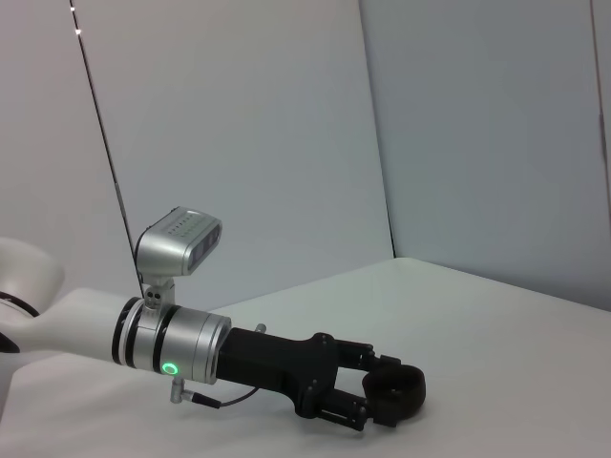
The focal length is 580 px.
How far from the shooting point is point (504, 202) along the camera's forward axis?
28.39 inches

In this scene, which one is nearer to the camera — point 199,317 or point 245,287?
point 199,317

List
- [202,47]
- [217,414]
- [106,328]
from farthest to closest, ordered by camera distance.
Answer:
[202,47]
[217,414]
[106,328]

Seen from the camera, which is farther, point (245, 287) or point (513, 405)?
point (245, 287)

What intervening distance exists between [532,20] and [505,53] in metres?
0.05

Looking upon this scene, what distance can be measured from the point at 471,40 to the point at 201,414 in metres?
0.52

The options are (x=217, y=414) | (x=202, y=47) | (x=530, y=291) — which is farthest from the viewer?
(x=202, y=47)

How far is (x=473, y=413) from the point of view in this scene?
0.46 metres

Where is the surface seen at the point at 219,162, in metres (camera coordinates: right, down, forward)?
(-0.132, -0.096, 0.824)

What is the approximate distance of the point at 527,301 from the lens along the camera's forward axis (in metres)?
0.67

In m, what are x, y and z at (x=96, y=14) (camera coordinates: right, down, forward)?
(-0.270, -0.272, 0.735)

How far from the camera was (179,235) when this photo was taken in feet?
1.43

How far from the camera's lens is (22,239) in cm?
73.8

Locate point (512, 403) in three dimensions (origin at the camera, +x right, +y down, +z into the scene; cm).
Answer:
(15.8, 13.7, 46.1)

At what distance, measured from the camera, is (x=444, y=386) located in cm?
50.4

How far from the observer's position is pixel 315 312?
0.76 meters

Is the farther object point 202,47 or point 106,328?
point 202,47

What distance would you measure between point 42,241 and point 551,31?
0.65 m

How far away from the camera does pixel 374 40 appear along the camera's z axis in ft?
2.87

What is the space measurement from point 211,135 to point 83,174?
6.95 inches

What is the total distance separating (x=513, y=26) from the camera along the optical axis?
0.64 meters

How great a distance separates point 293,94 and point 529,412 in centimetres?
56.8

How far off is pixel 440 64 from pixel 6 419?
25.62 inches
